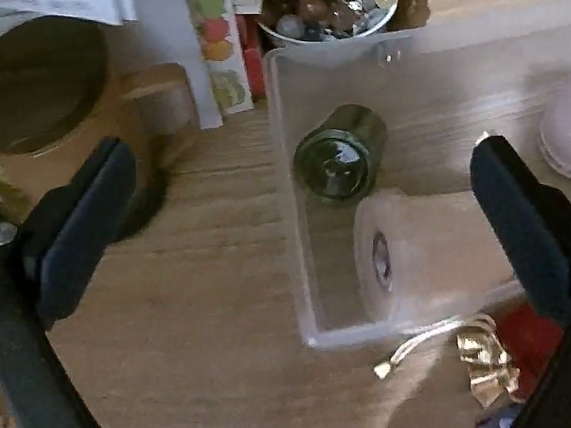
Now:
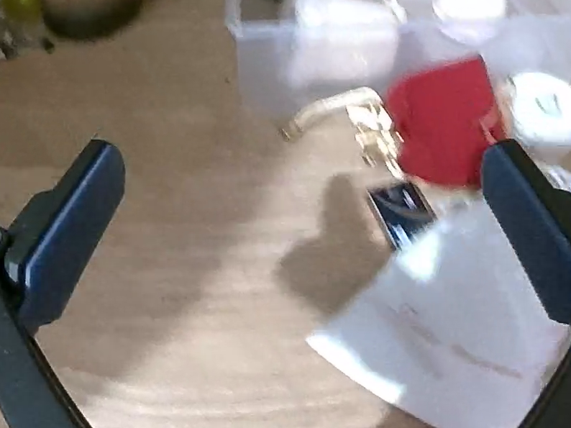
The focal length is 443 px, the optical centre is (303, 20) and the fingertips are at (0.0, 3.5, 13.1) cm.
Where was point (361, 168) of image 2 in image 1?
[473, 403]
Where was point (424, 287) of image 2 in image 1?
out of view
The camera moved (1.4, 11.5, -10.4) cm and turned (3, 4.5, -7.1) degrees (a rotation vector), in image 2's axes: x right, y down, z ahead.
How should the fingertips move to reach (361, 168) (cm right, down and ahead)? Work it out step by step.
In image 1: (473, 403)
Lens distortion: too large to triangulate
Depth ≈ 24.5 cm
Right of the camera ≈ 3.3 cm
Down from the camera ≈ 8.6 cm
Offset = (right, down, depth) - fingertips = (3.3, 8.6, 24.5) - (0.0, 3.5, 13.1) = (3.3, 5.1, 11.4) cm
Would the fingertips close on that exact spot? no
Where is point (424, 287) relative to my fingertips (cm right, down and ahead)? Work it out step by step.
In image 1: out of view, so can't triangulate
Depth ≈ 15.3 cm
Right of the camera ≈ 5.0 cm
Down from the camera ≈ 11.0 cm
Offset = (right, down, depth) - fingertips = (5.0, 11.0, 15.3) - (0.0, 3.5, 13.1) = (5.0, 7.5, 2.2) cm
Would the fingertips close on that exact spot? no
